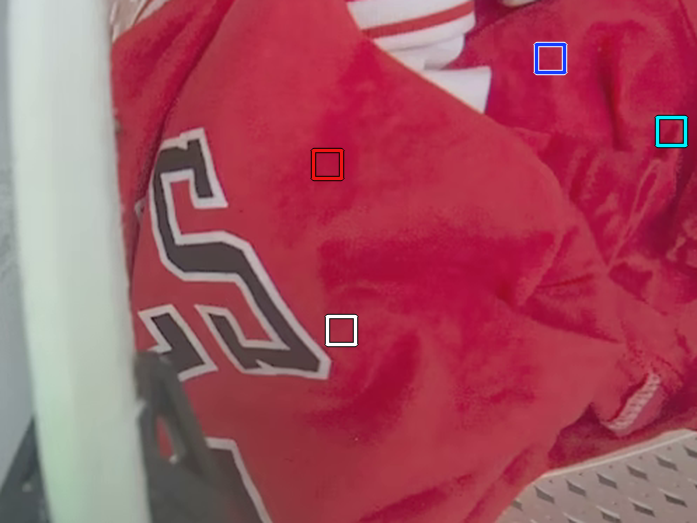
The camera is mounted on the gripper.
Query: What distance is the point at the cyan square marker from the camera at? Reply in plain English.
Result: Estimated at 27.3 cm.
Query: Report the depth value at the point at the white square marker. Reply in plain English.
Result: I'd say 19.8 cm.
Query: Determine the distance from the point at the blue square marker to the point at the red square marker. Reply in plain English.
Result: approx 10.3 cm
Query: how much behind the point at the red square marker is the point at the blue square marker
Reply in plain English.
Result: It's 6.4 cm farther away.
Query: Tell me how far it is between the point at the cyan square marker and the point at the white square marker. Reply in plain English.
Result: Estimated: 14.3 cm.
